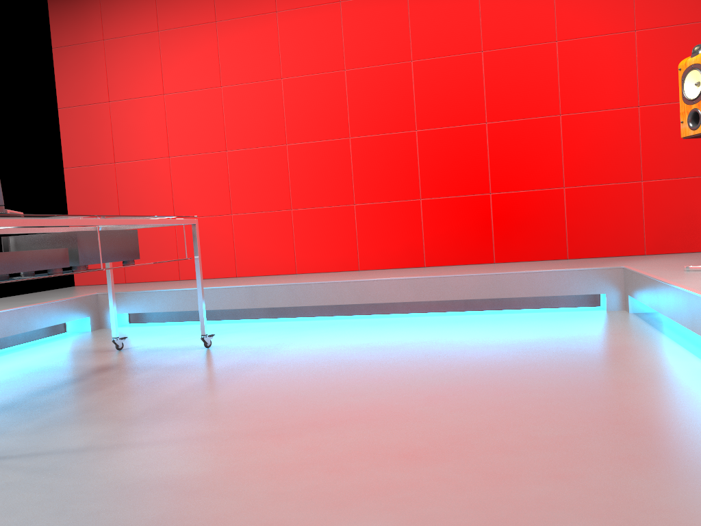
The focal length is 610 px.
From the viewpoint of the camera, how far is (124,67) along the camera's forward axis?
16.2ft

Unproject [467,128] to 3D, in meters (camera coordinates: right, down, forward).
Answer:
(0.83, -0.96, 4.34)

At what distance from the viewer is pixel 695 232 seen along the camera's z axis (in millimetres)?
4045

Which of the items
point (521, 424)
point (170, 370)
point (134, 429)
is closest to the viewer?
point (521, 424)

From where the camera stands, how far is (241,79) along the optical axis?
4.71 m

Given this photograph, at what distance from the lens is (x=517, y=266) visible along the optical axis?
3932 mm

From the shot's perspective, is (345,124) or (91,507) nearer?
(91,507)

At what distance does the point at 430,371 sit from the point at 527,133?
2.50 meters

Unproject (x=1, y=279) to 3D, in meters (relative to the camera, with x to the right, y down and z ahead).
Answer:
(-1.17, 0.06, 2.04)

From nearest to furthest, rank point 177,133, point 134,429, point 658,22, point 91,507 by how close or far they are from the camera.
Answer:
point 91,507, point 134,429, point 658,22, point 177,133

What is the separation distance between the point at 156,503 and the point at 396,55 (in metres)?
3.78

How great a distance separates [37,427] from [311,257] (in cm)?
286

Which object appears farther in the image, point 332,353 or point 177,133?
point 177,133

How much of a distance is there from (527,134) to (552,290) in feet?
4.23

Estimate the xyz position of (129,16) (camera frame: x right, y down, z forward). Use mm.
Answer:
(-1785, -1984, 4894)

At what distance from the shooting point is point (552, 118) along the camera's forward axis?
4.20 m

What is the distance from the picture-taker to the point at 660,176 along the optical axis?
4067 mm

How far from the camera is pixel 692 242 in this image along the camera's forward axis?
4.05 meters

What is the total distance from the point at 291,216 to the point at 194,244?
1.63m

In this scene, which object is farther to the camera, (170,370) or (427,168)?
(427,168)

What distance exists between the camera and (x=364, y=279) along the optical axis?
378cm

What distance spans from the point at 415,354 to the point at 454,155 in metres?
2.13

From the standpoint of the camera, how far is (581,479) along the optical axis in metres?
1.29
